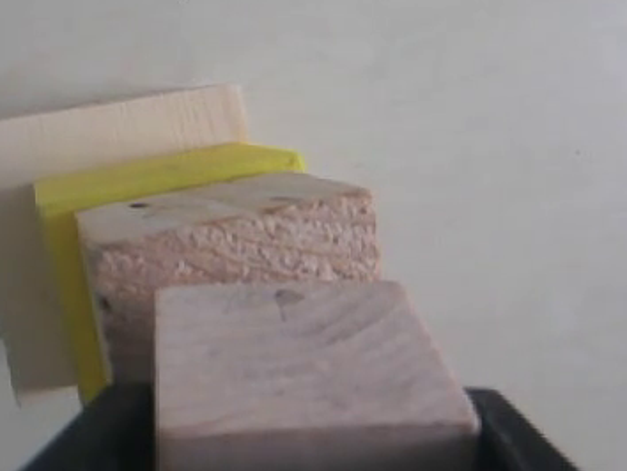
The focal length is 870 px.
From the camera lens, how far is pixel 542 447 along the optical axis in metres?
0.10

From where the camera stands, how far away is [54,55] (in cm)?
30.9

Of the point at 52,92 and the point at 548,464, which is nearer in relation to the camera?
the point at 548,464

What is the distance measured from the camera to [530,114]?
37.4cm

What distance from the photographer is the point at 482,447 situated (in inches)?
4.01

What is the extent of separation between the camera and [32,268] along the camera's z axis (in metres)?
0.24

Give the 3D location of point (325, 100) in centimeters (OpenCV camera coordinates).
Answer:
(0.5, -5.4, 34.4)

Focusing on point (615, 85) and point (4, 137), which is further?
point (615, 85)

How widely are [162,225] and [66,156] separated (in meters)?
0.10

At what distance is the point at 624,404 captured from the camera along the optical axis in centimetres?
41.0

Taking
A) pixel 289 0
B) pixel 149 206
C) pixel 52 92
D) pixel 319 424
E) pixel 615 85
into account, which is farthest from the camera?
pixel 615 85

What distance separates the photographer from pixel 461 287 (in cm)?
37.5

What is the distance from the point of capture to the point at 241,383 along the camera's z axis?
0.10 meters

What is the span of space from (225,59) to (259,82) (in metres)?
0.02

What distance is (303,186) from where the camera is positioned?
17.1cm

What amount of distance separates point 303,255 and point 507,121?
0.24 meters

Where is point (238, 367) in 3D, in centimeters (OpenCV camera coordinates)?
(-0.9, 1.6, 10.7)

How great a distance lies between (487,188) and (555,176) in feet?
0.11

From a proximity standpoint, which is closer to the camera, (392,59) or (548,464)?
(548,464)

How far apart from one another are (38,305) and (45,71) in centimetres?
10.4

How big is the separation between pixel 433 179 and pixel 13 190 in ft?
0.60

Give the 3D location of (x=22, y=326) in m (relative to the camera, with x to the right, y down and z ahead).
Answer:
(-0.081, 0.025, 0.243)

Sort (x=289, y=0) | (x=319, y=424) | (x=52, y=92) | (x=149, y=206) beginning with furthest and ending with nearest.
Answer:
(x=289, y=0), (x=52, y=92), (x=149, y=206), (x=319, y=424)
